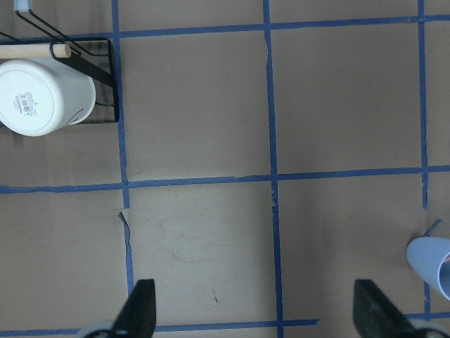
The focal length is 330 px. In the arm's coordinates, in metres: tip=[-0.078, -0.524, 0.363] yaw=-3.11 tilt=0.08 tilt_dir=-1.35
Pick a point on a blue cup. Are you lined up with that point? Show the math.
Blue cup: at (427, 253)
Spot straight below the gripper: (238, 199)
Offset right in the picture ~ 0.266 m
Offset up in the picture ~ -0.071 m
Picture right, in the arm's axes = (cos(yaw), sin(yaw)) = (cos(-3.11), sin(-3.11)) = (-1.000, -0.032)
Picture up, in the arm's axes = (-sin(yaw), cos(yaw)) = (0.032, -1.000)
Move = offset right * picture right + offset up * picture up = 0.266 * (-1.000, -0.032) + (-0.071) * (0.032, -1.000) = (-0.268, 0.062) m
Goal = tip + move = (-0.078, -0.524) + (-0.268, 0.062) = (-0.346, -0.462) m
Length of the move = sqrt((-0.268)**2 + 0.062**2) = 0.275 m
Lined up (within 0.02 m)? 0.275 >= 0.02, so no
